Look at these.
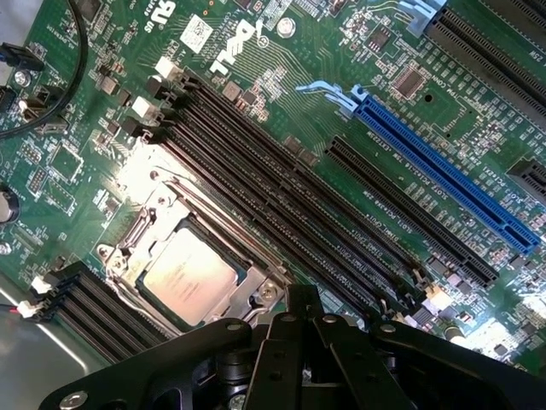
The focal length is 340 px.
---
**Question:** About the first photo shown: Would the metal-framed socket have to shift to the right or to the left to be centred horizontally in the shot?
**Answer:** right

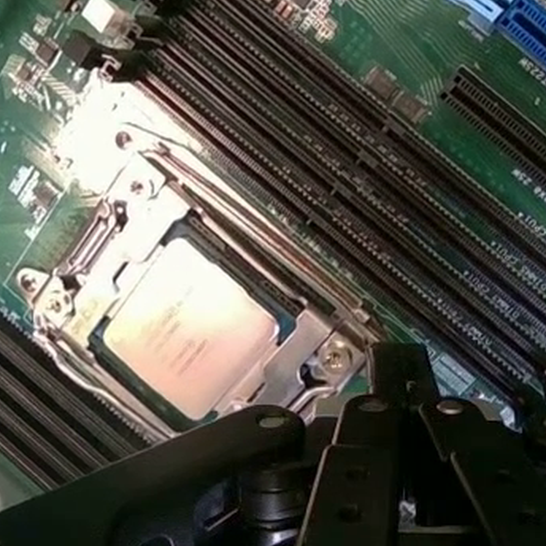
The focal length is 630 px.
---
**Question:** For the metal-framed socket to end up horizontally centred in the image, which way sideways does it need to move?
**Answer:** right

